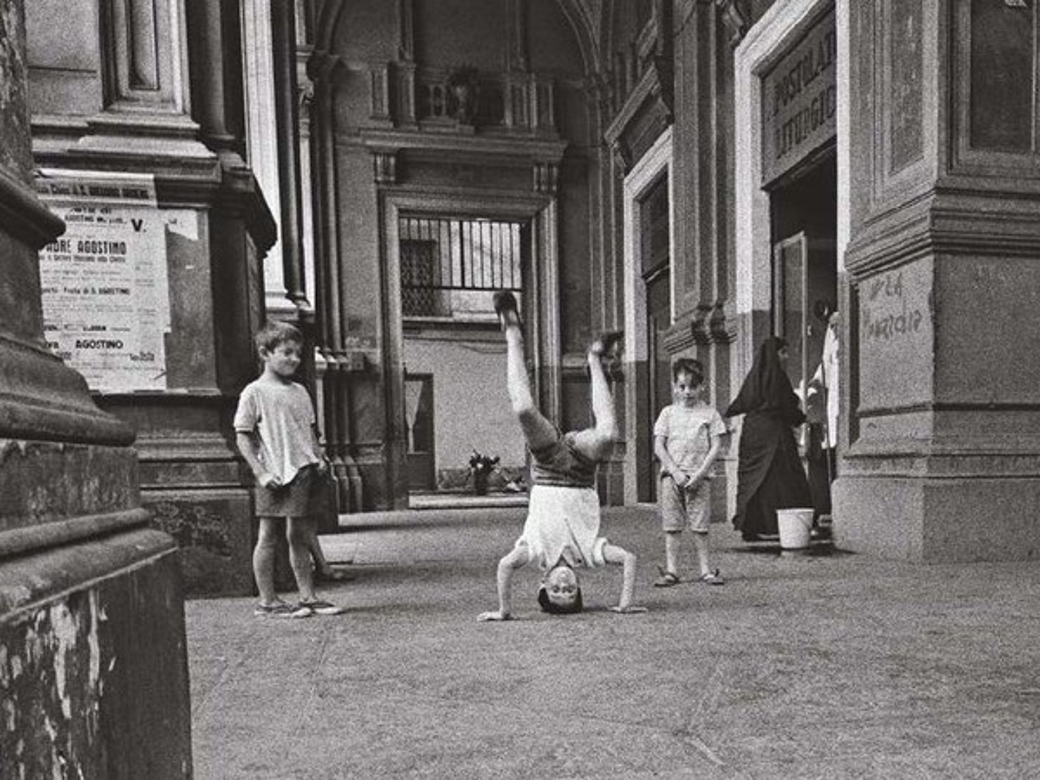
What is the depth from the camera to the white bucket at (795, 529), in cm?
544.1
